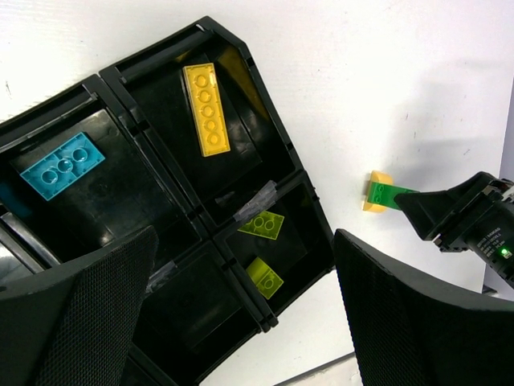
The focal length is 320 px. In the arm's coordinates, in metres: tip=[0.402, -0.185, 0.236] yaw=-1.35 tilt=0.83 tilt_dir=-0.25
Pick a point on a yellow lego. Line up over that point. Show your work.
Yellow lego: at (201, 75)
Going straight down, the gripper lands at: (177, 190)
Gap right in the image ≈ 0.039 m
Gap up in the image ≈ 0.111 m
Image right, in the arm's axes = (cos(yaw), sin(yaw)) = (cos(-1.35), sin(-1.35)) = (0.219, -0.976)
Image up, in the arm's axes = (-sin(yaw), cos(yaw)) = (0.976, 0.219)
Move = gap right · image right + gap up · image up = 0.039 · (0.219, -0.976) + 0.111 · (0.976, 0.219) = (0.117, -0.014) m
Goal = tip + move = (0.402, -0.185) + (0.117, -0.014) = (0.519, -0.199) m
Distance to move = √(0.117² + (-0.014)²) = 0.118 m
Lined up already (within 0.02 m)? 0.118 ≥ 0.02, so no
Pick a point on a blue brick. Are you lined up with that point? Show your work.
Blue brick: at (77, 156)
Going straight down, the gripper lands at: (177, 190)
Gap right in the image ≈ -0.081 m
Gap up in the image ≈ 0.028 m
Image right, in the arm's axes = (cos(yaw), sin(yaw)) = (cos(-1.35), sin(-1.35)) = (0.219, -0.976)
Image up, in the arm's axes = (-sin(yaw), cos(yaw)) = (0.976, 0.219)
Move = gap right · image right + gap up · image up = -0.081 · (0.219, -0.976) + 0.028 · (0.976, 0.219) = (0.010, 0.085) m
Goal = tip + move = (0.402, -0.185) + (0.010, 0.085) = (0.412, -0.100) m
Distance to move = √(0.010² + 0.085²) = 0.086 m
Lined up (within 0.02 m)? 0.086 ≥ 0.02, so no
